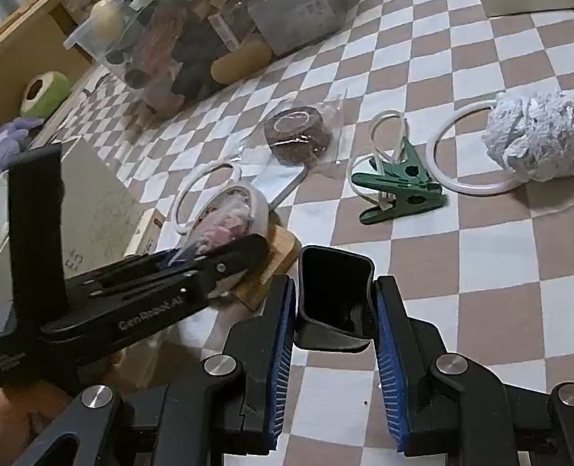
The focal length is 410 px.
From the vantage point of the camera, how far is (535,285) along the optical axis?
160 mm

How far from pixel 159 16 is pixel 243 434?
1.671 feet

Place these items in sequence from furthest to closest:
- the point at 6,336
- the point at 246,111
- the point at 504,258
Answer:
the point at 246,111, the point at 504,258, the point at 6,336

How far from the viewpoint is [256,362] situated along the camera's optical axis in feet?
0.280

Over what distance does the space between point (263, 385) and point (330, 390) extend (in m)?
0.123

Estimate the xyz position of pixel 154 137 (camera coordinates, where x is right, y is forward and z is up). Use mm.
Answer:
(-191, 550, 131)

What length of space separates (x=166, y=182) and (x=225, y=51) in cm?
19.5

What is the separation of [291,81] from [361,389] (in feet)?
1.108

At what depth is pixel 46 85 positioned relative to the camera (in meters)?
0.890

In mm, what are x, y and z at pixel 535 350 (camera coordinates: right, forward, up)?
(102, 144, -53)

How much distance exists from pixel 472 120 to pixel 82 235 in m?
0.341

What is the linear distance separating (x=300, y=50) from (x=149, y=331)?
40.9cm

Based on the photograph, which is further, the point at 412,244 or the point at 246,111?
the point at 246,111

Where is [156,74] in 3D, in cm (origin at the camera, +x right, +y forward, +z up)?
(-19.1, 52.8, 21.9)

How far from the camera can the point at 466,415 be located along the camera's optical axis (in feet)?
0.209

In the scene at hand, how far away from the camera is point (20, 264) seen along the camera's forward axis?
158 millimetres

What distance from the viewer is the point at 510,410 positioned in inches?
2.45

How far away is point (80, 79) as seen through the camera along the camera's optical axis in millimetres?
1096

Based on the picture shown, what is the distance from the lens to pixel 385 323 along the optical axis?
97mm

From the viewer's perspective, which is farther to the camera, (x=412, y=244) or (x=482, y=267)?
(x=412, y=244)

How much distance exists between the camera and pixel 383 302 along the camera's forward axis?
0.342 ft

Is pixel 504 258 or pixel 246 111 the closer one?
pixel 504 258

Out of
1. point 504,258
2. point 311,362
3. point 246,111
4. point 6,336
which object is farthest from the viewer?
point 246,111
